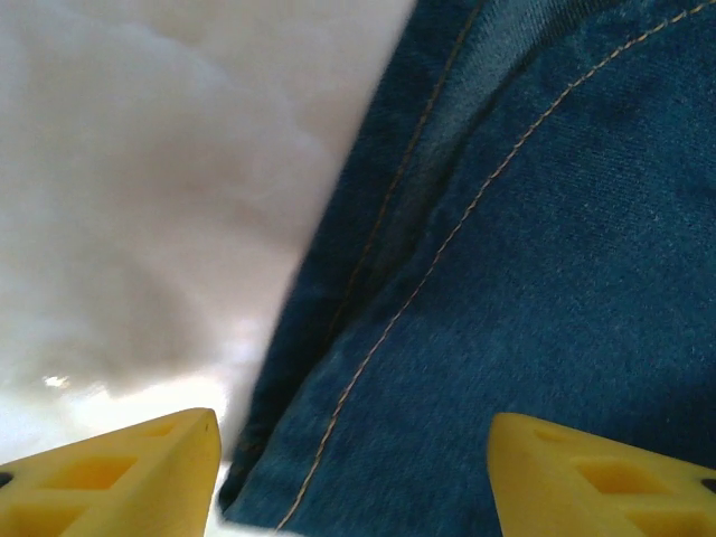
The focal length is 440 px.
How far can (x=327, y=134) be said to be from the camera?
0.102 meters

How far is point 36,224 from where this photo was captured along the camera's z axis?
0.090 metres

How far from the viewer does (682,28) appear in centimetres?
11.6

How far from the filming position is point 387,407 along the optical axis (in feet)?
0.404

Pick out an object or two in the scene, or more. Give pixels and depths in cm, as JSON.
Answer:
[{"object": "stitched denim", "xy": [537, 257], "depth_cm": 12.3}]

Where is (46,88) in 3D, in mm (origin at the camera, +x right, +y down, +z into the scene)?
(-58, -35, 84)

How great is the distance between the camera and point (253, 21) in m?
0.091

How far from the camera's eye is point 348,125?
10.3 cm

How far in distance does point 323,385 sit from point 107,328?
54 mm

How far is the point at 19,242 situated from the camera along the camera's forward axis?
0.090 m

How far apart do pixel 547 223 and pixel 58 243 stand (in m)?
0.120

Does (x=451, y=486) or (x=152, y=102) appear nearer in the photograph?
(x=152, y=102)

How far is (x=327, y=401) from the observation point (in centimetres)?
11.7

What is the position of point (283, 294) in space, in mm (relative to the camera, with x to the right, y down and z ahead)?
(-17, 6, 110)

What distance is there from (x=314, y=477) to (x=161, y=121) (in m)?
0.098

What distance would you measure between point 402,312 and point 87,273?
75 mm

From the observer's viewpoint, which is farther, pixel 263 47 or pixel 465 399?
pixel 465 399

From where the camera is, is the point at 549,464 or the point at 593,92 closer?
the point at 549,464
